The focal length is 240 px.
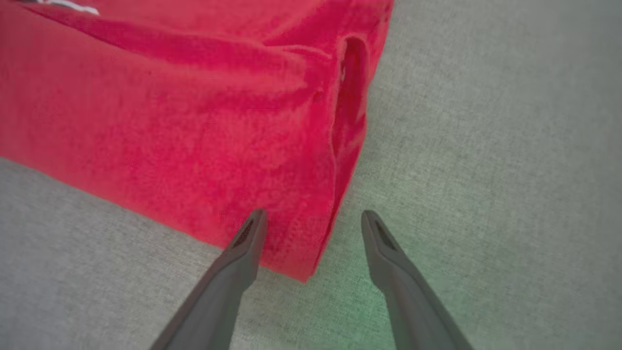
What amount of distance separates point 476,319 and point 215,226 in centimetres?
13.8

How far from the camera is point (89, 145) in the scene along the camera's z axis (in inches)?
4.37

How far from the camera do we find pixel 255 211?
9.9cm

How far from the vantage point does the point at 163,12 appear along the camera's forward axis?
0.12 metres

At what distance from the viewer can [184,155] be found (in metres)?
0.11

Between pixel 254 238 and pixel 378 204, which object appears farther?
pixel 378 204

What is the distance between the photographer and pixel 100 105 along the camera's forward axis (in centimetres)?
11.2

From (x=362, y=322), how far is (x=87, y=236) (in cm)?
13.9

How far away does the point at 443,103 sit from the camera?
13.8 cm

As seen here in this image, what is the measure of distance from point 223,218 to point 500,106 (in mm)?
172

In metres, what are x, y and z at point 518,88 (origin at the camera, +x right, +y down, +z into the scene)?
(0.133, -0.055, 0.148)

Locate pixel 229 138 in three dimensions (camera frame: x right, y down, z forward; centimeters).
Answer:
(-3.8, -1.8, 11.4)

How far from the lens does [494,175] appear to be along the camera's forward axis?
0.434ft

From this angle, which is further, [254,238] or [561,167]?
[561,167]

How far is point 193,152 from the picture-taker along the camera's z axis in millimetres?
113

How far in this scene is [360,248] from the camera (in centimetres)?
11.8

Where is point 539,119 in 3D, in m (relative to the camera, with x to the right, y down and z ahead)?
(0.144, -0.035, 0.145)

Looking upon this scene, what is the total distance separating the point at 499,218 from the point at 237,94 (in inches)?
5.98

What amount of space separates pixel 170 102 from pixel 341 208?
98mm

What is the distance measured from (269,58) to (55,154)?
0.11 m

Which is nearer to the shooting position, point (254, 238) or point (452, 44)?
point (254, 238)
